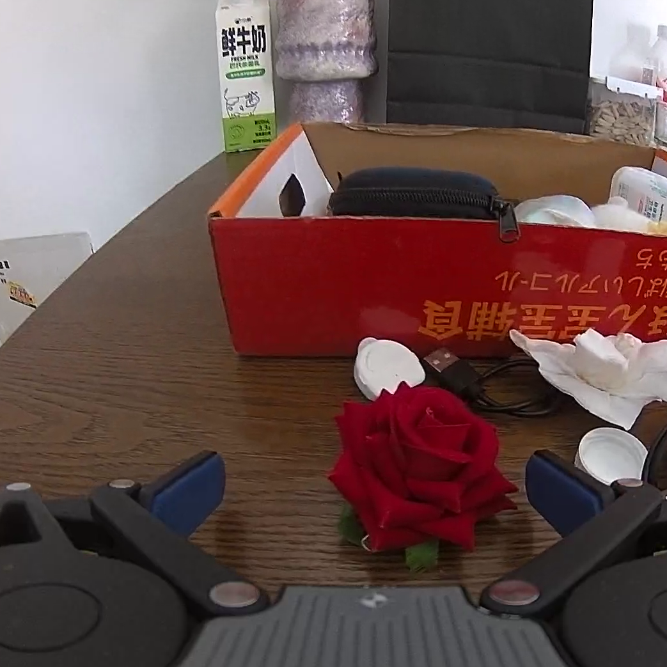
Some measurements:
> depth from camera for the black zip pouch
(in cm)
17.9
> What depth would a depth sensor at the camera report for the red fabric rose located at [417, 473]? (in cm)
13.1
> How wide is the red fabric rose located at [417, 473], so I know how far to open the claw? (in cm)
4.8
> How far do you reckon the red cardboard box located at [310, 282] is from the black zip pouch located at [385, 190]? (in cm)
4.8
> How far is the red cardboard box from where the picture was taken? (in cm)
19.4
